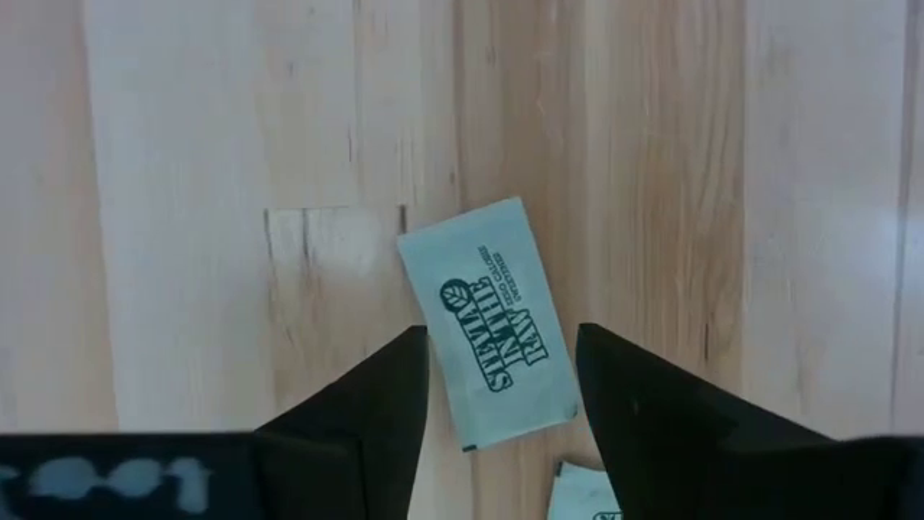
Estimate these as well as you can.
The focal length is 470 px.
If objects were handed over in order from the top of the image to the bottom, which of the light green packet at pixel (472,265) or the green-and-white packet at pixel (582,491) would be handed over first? The light green packet
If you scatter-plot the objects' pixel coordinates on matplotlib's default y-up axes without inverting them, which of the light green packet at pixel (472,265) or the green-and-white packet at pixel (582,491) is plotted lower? The light green packet
